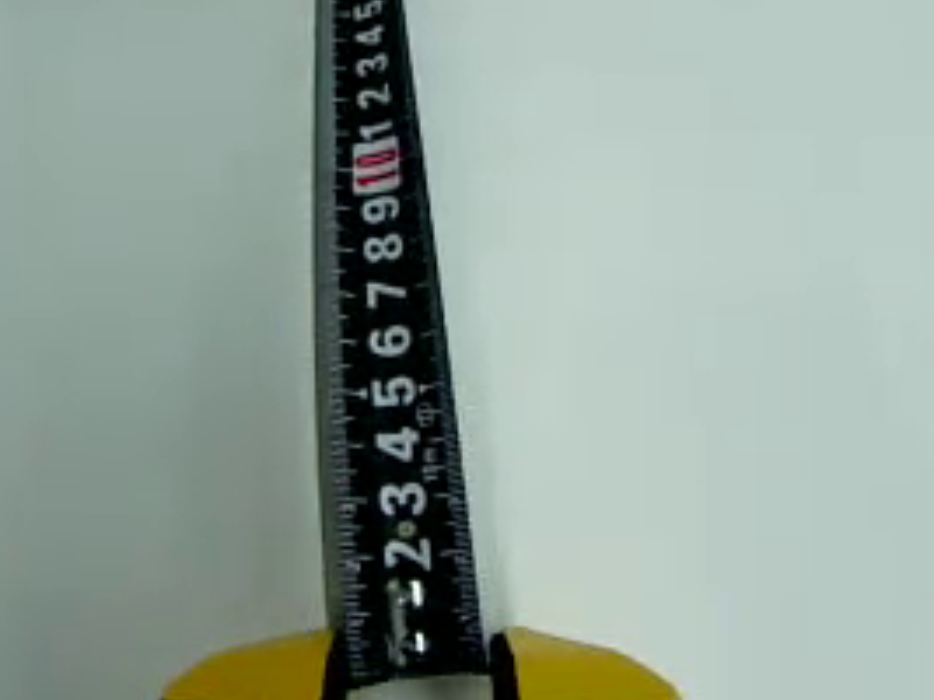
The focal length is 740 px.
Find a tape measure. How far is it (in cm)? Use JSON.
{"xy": [404, 568], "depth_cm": 12.1}
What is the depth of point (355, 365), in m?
0.139
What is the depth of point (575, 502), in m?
0.140
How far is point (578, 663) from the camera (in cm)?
9.1
